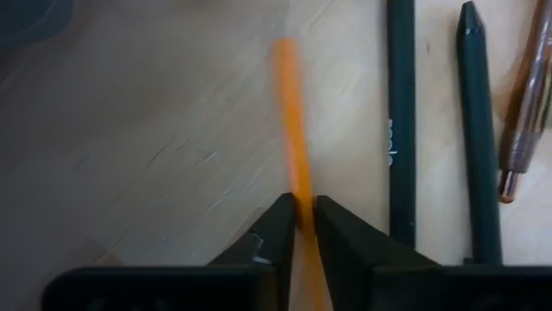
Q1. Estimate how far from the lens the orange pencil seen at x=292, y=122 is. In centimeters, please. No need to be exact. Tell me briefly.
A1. About 9 cm from the camera.

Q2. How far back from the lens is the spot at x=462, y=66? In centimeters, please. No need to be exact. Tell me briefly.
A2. Depth: 9 cm.

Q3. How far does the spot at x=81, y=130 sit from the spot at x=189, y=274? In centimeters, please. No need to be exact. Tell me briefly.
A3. Estimated: 7 cm.

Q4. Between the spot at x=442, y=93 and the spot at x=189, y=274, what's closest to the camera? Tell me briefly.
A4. Looks like the spot at x=189, y=274.

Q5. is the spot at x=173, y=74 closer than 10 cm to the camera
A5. yes

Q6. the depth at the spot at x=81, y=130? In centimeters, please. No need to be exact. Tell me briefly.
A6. About 8 cm.

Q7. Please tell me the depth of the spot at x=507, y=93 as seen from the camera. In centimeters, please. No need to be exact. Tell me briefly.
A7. I'd say 9 cm.

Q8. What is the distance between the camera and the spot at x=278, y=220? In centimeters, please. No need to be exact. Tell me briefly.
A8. 8 cm.

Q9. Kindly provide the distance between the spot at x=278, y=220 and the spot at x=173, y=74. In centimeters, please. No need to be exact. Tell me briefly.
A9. Close to 5 cm.

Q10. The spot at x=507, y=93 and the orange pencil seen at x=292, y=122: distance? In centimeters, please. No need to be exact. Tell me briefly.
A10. It comes to 7 cm.

